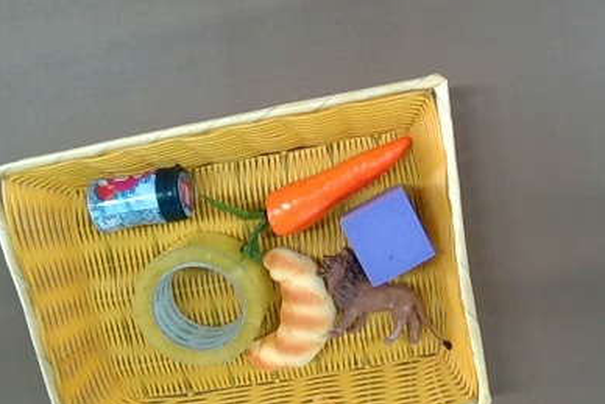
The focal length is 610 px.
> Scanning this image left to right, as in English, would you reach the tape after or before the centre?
before
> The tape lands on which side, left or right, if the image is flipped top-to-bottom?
left
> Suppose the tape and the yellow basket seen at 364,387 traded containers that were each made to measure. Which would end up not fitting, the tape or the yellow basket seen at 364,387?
the yellow basket
